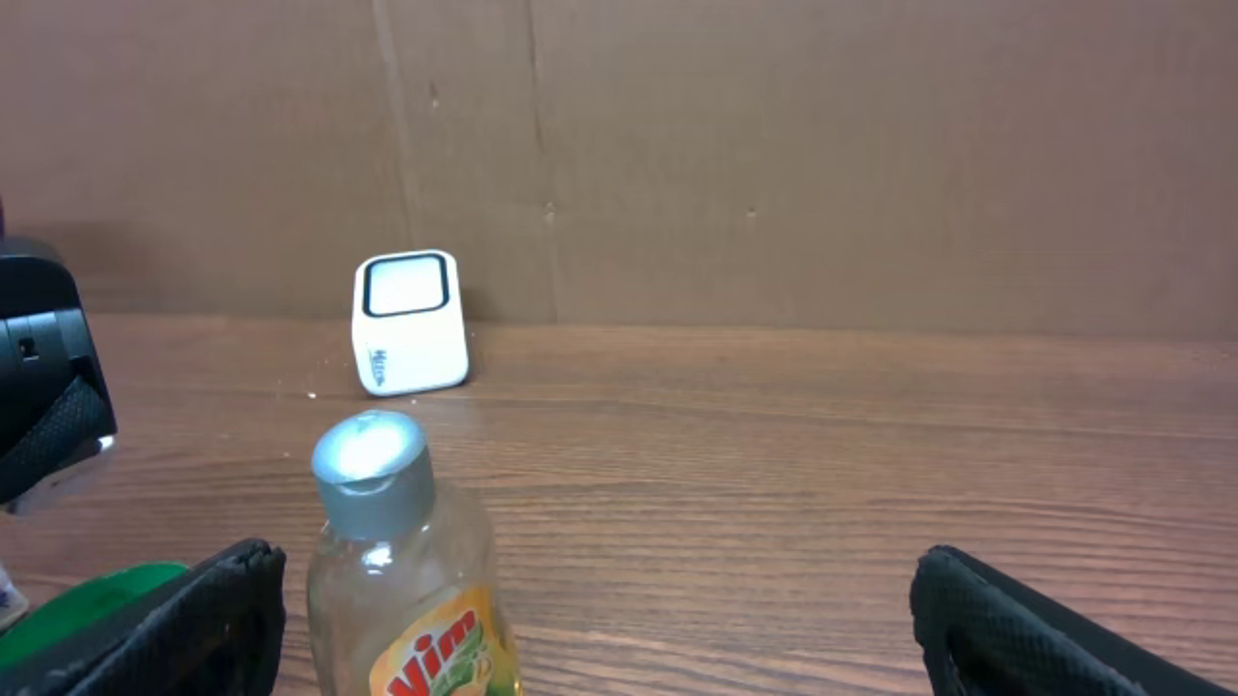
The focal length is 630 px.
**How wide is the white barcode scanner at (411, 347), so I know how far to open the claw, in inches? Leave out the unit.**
3.5

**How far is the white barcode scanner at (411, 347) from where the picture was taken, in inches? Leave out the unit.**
20.1

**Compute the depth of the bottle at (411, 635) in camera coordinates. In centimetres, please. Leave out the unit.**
17.8

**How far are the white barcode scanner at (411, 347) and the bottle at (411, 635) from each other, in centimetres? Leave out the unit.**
35.8

